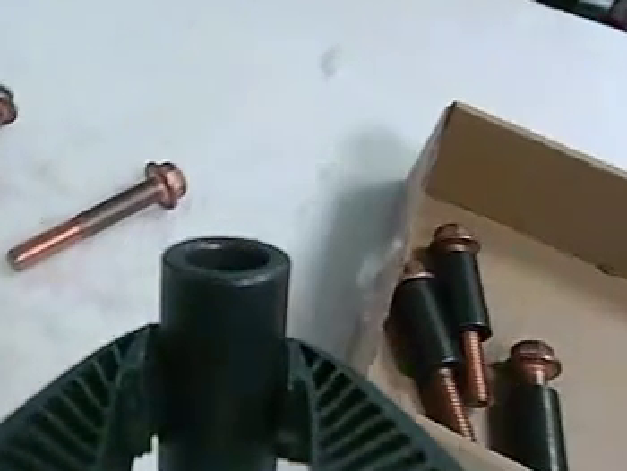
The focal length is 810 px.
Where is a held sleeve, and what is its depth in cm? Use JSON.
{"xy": [224, 332], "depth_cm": 12.2}
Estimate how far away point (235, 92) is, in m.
0.37
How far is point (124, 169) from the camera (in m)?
0.33
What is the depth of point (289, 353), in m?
0.13
